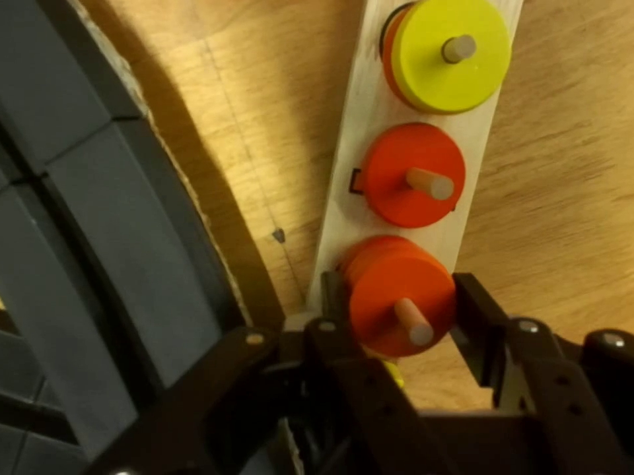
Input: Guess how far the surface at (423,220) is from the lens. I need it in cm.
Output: 16.9 cm
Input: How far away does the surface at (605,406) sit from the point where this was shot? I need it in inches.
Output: 4.6 in
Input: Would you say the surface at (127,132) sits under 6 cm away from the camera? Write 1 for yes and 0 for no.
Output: 0
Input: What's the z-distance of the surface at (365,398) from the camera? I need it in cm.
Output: 9.1 cm
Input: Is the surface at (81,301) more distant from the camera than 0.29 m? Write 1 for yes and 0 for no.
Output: 0
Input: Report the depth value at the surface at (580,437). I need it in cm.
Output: 7.9 cm
